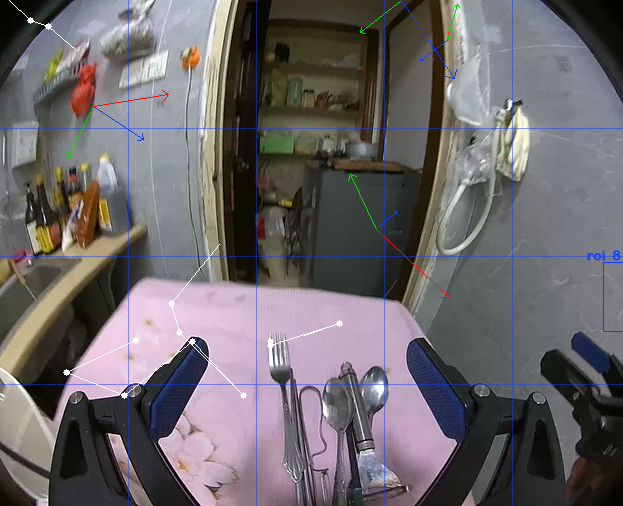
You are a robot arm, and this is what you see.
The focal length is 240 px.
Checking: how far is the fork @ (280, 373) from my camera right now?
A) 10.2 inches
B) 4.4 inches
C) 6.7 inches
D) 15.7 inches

A

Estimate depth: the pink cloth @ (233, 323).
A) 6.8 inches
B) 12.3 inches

B

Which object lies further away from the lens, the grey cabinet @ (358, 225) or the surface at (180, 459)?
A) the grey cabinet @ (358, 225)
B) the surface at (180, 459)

A

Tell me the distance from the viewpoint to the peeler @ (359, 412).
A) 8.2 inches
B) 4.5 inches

A

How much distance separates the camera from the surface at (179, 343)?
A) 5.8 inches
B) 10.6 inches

B

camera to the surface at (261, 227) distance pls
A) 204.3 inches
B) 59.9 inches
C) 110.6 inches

B

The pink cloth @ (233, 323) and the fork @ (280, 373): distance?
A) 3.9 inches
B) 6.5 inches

A

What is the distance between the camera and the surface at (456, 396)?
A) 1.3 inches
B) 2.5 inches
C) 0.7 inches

B

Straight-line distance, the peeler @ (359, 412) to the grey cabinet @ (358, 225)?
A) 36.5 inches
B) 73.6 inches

A

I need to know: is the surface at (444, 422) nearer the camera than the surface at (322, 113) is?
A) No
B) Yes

B

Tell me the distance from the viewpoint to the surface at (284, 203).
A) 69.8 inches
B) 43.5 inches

A

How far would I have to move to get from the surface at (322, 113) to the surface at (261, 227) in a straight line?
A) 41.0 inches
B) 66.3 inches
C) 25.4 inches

A

